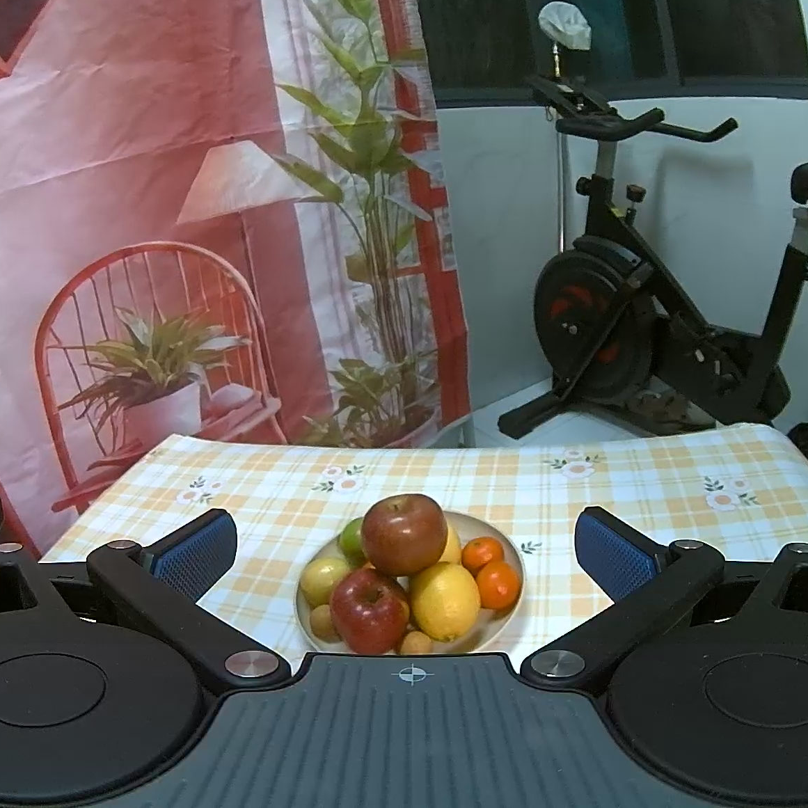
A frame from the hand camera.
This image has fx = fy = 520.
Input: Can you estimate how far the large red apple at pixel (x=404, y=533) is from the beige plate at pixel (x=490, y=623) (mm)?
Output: 106 mm
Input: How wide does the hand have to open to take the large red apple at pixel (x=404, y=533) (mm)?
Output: 64 mm
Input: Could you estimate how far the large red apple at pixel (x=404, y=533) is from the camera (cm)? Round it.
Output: 36 cm
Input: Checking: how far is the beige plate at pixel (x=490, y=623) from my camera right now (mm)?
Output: 376 mm
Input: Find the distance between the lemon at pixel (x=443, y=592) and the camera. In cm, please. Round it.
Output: 36 cm
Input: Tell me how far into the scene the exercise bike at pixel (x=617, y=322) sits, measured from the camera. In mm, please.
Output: 1325 mm
